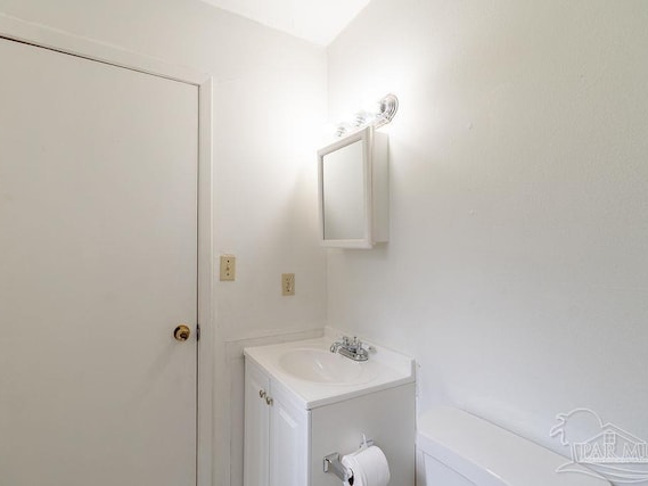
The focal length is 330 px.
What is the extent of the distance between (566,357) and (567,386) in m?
0.07

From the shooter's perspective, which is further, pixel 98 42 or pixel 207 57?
pixel 207 57

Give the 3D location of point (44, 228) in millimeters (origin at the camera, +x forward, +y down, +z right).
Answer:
(1157, -54, -1010)

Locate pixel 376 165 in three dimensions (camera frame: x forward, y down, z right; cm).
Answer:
(135, -31, 21)

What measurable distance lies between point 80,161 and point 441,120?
1337 millimetres

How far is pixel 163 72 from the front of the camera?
136 cm

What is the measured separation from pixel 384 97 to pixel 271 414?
136cm

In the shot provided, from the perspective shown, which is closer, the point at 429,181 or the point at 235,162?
the point at 429,181

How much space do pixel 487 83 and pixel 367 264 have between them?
2.66 feet

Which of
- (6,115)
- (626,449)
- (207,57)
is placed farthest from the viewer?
(207,57)

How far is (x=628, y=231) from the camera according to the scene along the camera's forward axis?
2.45ft

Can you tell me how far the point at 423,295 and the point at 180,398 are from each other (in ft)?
3.59

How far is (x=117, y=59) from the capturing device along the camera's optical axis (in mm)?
1277

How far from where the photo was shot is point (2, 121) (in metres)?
1.10

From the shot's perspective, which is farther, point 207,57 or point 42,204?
point 207,57

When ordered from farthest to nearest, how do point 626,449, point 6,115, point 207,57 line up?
point 207,57
point 6,115
point 626,449

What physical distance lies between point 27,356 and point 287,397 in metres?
0.93

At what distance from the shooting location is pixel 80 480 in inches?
47.0

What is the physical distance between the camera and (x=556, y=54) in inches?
34.3

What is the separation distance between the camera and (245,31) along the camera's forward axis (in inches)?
62.0

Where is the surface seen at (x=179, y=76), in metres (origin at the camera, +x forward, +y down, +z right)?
(1.40, -0.72, -0.63)

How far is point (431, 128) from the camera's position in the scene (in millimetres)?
1208

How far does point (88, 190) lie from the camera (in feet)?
4.03
